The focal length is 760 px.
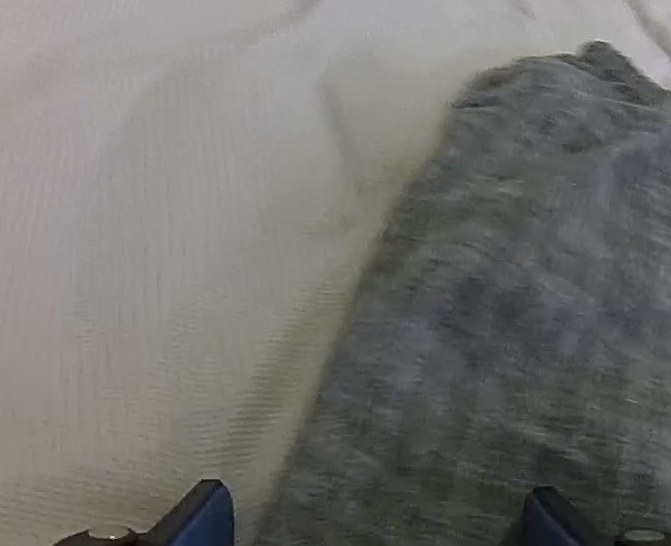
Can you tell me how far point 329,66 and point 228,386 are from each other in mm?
158

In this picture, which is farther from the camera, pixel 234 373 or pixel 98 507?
pixel 234 373

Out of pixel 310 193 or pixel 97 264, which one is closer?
pixel 97 264

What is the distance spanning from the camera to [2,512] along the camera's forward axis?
0.122 meters

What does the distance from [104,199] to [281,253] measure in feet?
0.160

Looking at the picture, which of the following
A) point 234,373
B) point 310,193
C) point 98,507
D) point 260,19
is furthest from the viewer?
point 260,19

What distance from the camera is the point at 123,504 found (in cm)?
13.3

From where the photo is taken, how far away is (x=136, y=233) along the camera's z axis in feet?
0.595

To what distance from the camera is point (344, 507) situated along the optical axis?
13.8 centimetres

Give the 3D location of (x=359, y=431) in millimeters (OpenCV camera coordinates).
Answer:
(5, 33, 154)

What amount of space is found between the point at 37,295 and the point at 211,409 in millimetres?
47

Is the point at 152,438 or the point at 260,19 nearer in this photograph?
the point at 152,438

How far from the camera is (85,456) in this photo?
135mm

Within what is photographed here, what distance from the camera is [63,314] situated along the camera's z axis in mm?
156

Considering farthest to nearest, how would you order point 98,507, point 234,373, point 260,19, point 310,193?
point 260,19 → point 310,193 → point 234,373 → point 98,507

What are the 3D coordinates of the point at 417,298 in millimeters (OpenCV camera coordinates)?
(20, 6, 183)

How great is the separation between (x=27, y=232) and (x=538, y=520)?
5.21 inches

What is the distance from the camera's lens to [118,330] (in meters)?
0.156

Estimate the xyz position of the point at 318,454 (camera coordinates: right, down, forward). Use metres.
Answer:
(-0.004, 0.036, 0.147)

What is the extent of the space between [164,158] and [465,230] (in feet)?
0.284

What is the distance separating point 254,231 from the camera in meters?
0.196

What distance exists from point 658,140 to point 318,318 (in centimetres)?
16.8

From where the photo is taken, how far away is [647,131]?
27.0 centimetres
